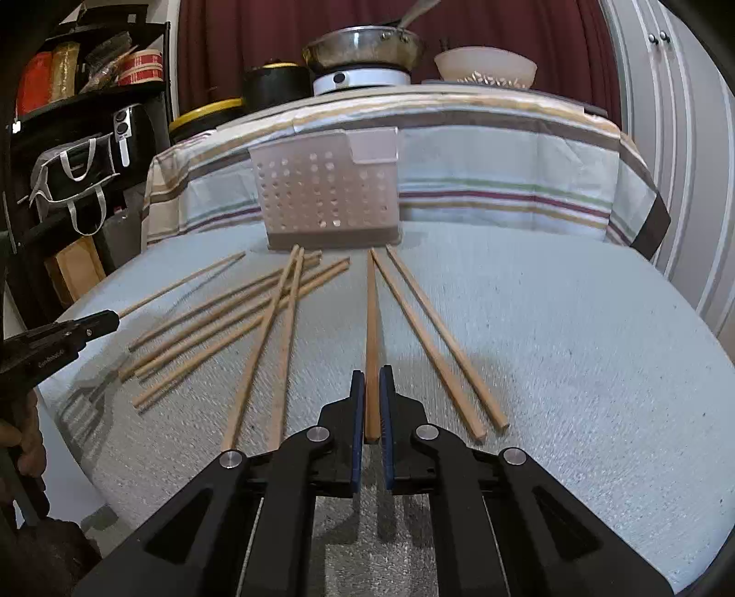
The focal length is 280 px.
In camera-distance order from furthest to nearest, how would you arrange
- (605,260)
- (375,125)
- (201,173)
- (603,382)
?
1. (201,173)
2. (375,125)
3. (605,260)
4. (603,382)

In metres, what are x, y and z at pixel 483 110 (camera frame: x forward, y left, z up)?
(0.359, -0.191, 0.337)

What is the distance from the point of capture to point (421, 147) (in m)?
0.428

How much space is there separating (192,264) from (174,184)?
1.715ft

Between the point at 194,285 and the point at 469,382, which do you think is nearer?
the point at 469,382

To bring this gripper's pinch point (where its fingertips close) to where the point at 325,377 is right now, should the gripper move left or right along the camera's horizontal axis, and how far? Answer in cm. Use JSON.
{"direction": "left", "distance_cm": 2.9}

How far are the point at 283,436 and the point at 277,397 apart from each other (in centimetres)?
2.9

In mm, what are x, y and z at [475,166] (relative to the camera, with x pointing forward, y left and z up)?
(420, -184, 252)

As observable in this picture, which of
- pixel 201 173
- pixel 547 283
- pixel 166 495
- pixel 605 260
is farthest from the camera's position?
pixel 201 173

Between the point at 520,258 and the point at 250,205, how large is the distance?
1.883 ft

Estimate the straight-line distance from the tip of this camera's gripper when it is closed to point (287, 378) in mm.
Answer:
71

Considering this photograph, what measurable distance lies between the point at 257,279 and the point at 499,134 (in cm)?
44.4

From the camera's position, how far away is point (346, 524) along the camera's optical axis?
97mm

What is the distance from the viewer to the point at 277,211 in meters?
0.341

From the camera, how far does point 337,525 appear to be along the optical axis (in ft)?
0.316

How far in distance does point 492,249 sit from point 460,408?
236 millimetres

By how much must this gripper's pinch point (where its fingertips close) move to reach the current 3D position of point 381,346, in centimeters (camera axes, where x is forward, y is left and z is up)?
(6.3, -0.7, 1.2)

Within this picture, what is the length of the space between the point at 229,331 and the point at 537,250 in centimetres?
35.9

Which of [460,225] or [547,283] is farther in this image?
[460,225]

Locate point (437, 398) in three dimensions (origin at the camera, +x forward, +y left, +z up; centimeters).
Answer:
(15.1, -3.8, -5.0)

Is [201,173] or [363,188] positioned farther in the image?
[201,173]

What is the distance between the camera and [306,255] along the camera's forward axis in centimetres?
32.9

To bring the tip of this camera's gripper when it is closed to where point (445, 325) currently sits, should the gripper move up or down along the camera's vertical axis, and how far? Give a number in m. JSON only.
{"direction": "up", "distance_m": 0.025}

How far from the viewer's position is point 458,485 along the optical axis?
0.171ft

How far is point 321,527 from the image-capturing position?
95 millimetres

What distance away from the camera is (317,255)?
0.325m

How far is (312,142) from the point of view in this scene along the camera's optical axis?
278 millimetres
